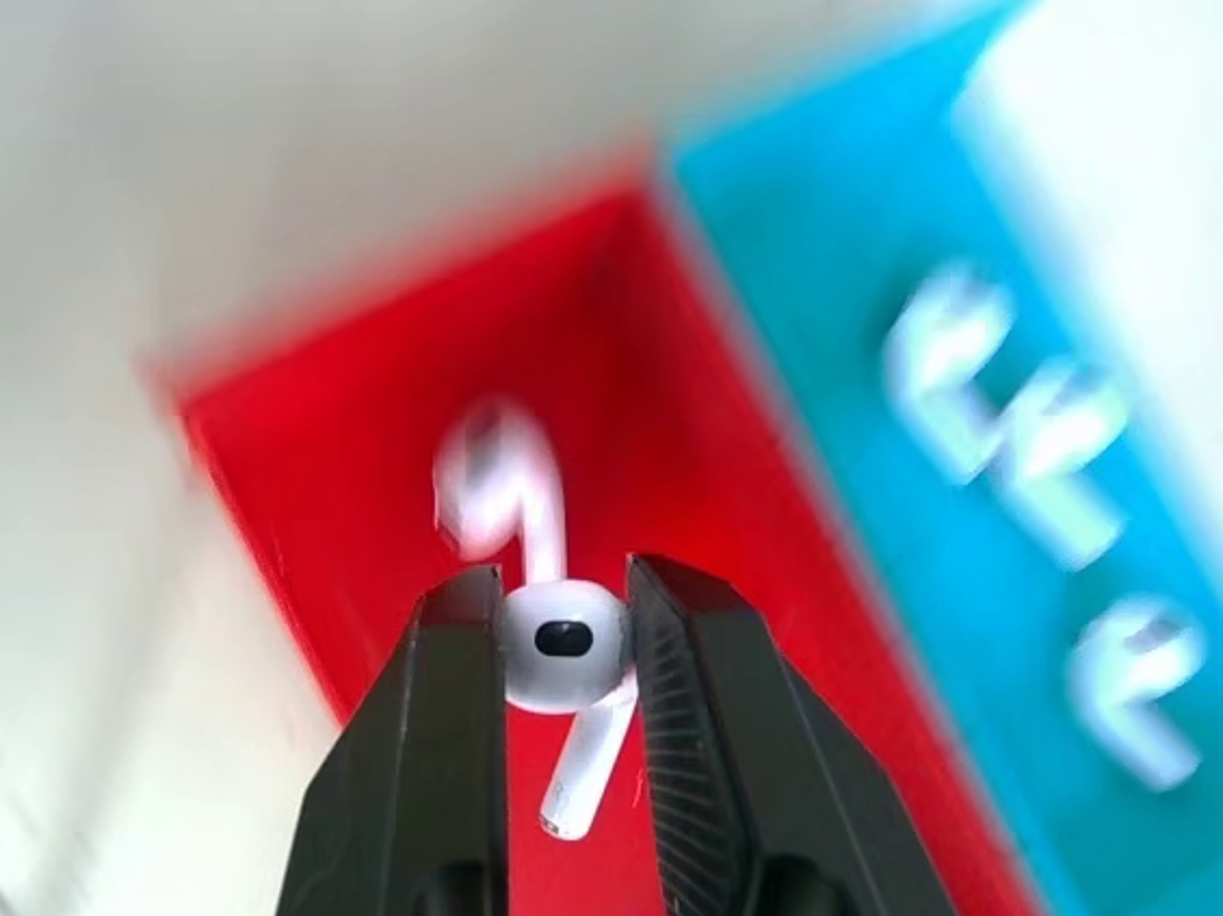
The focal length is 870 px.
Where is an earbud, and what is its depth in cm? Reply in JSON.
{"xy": [1137, 650], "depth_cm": 16.5}
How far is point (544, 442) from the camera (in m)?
0.151
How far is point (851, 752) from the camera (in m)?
0.066
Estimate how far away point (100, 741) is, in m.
0.149
